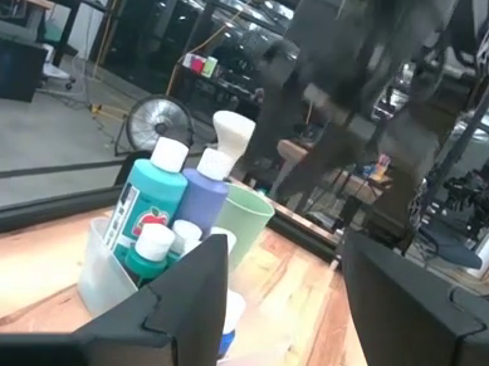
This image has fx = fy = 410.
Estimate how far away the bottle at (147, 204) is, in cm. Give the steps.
True span ≈ 10.0 cm
Endpoints: (129, 249), (174, 140)
Span in pixels = sqrt((174 - 129)^2 + (249 - 140)^2) = 118 px
Depth = focal length * true span / span in pixels = 410 * 10.0 / 118 = 34.7 cm
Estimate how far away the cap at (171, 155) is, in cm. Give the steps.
True span ≈ 2.8 cm
Endpoints: (154, 148), (184, 161)
Span in pixels = sqrt((184 - 154)^2 + (161 - 148)^2) = 33 px
Depth = focal length * true span / span in pixels = 410 * 2.8 / 33 = 34.8 cm
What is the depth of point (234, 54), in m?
4.78
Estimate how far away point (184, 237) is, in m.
0.36
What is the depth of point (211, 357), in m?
0.08
